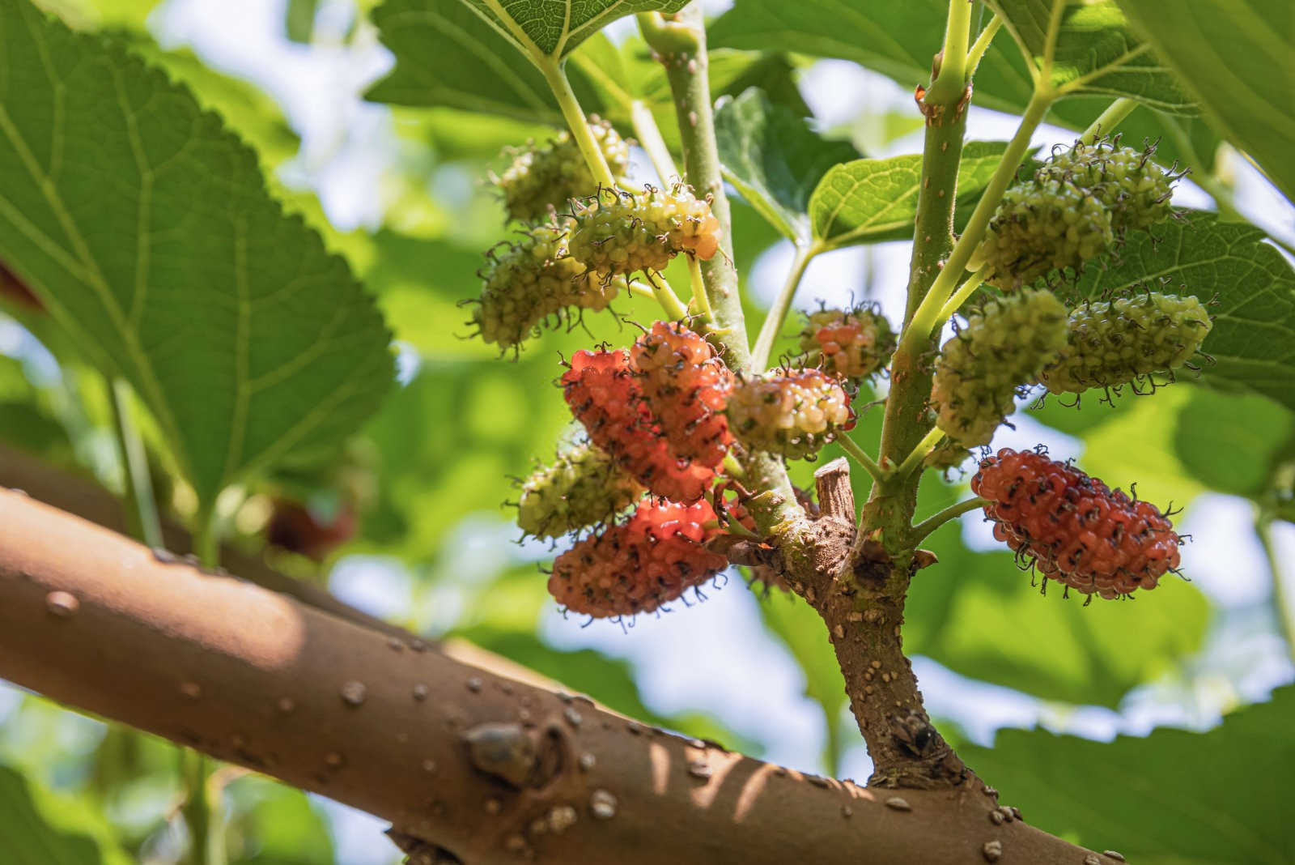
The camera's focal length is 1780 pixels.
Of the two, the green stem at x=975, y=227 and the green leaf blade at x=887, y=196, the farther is the green leaf blade.
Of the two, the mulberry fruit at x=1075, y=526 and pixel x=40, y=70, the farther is pixel x=40, y=70.
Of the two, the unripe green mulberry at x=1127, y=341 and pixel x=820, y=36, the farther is pixel x=820, y=36.
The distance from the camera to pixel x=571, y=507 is 22 cm.
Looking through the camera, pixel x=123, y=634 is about 18 cm away.
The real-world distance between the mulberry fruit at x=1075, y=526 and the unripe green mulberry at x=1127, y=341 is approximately 2 cm.
